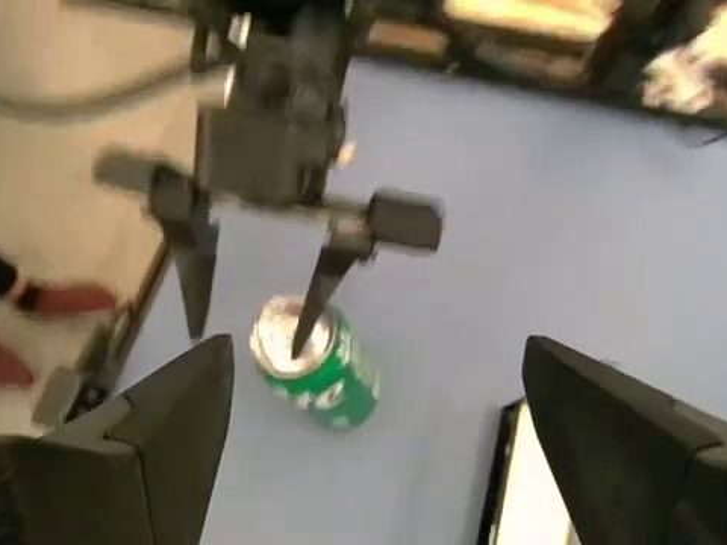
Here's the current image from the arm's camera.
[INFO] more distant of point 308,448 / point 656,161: point 656,161
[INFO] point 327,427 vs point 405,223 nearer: point 405,223
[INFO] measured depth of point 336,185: 48.1 centimetres
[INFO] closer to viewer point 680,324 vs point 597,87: point 680,324
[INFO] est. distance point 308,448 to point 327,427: 2.2 centimetres
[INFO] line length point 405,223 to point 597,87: 37.4 centimetres
